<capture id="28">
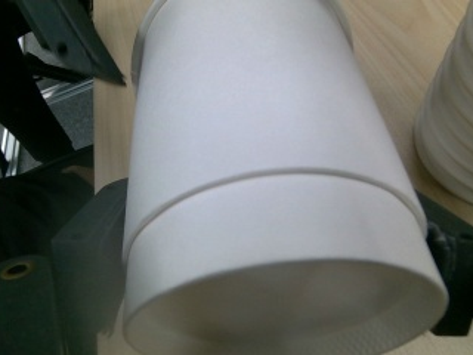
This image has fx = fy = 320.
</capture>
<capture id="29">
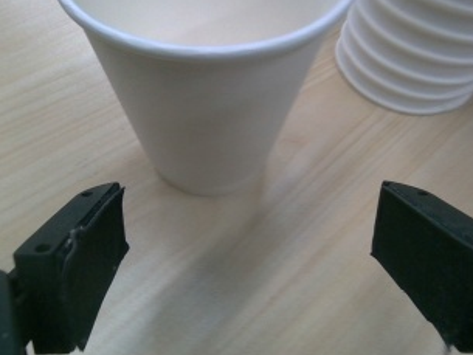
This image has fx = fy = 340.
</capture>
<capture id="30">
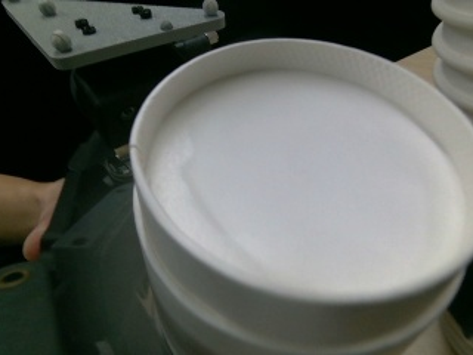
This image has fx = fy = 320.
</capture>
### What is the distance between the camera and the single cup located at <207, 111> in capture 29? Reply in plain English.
The camera is 98 millimetres from the single cup located at <207, 111> in capture 29.

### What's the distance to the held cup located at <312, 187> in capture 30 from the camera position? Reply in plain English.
Roughly 63 millimetres.

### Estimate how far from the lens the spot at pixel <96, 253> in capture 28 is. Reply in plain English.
Around 63 millimetres.

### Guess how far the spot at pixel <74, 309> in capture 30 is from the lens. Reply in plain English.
Estimated at 63 millimetres.

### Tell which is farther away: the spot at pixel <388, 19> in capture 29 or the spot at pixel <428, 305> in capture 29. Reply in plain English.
The spot at pixel <388, 19> in capture 29 is further away.

